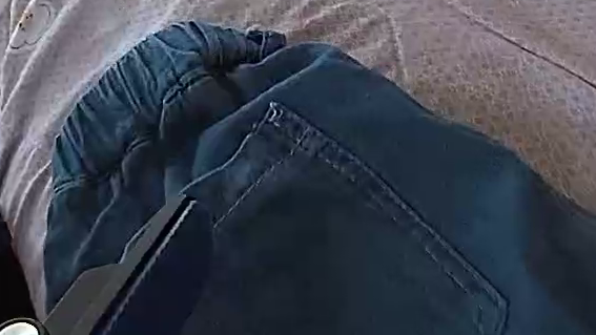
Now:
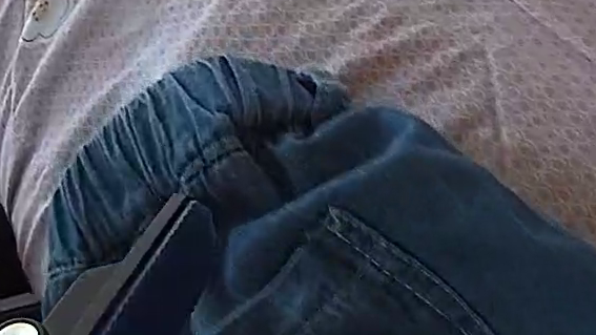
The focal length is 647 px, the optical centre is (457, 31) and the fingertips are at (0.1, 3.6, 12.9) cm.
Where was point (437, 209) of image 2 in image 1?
[349, 98]
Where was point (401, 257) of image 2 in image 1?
[322, 139]
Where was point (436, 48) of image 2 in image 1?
[352, 19]
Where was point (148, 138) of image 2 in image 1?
[136, 78]
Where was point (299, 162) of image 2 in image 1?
[251, 81]
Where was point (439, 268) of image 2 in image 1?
[353, 146]
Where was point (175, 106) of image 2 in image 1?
[156, 53]
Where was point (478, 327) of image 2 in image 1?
[384, 190]
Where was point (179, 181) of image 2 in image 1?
[161, 103]
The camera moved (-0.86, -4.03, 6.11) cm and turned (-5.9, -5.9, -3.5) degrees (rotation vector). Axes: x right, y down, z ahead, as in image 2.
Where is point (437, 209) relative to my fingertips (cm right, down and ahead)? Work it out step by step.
Same point in image 1: (349, 98)
Lens distortion: small
Corrected for the turn = (349, 98) rotated by (5.9, 5.9, 3.5) degrees = (415, 26)
Parallax in y = 26 − 209 = -183 px
Pixels from centre = 26 − 31 = -5 px
Depth = (focal length × move down − pixels from centre × move ahead) ÷ parallax = (647 × (-4.03) − (-5) × 6.11) ÷ (-183) = (-2607.41 − (-30.55)) ÷ (-183) = -2576.86 ÷ (-183) = 14.1 cm
Right of the camera = (x − centre x) × depth ÷ focal length = (437 − 457) × 14.1 ÷ 647 = -0.4 cm
Down from the camera = (y − centre y) × depth ÷ focal length = (209 − 31) × 14.1 ÷ 647 = 3.9 cm
From the fingertips = (right, down, depth) − fingertips = (-0.4, 3.9, 14.1) − (0.1, 3.6, 12.9) = (-0.5, 0.3, 1.2) cm
Is that point where the fingertips would close? maybe
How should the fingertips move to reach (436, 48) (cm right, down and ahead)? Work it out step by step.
Same point in image 1: (352, 19)
Lens distortion: small
Corrected for the turn = (352, 19) rotated by (5.9, 5.9, 3.5) degrees = (422, -52)
Parallax in y = -52 − 48 = -100 px
Pixels from centre = -52 − 31 = -83 px
Depth = (focal length × move down − pixels from centre × move ahead) ÷ parallax = (647 × (-4.03) − (-83) × 6.11) ÷ (-100) = (-2607.41 − (-507.13)) ÷ (-100) = -2100.28 ÷ (-100) = 21.0 cm
Right of the camera = (x − centre x) × depth ÷ focal length = (436 − 457) × 21.0 ÷ 647 = -0.7 cm
Down from the camera = (y − centre y) × depth ÷ focal length = (48 − 31) × 21.0 ÷ 647 = 0.6 cm
From the fingertips = (right, down, depth) − fingertips = (-0.7, 0.6, 21.0) − (0.1, 3.6, 12.9) = (-0.8, -3.0, 8.1) cm
Is that point where the fingertips would close? no
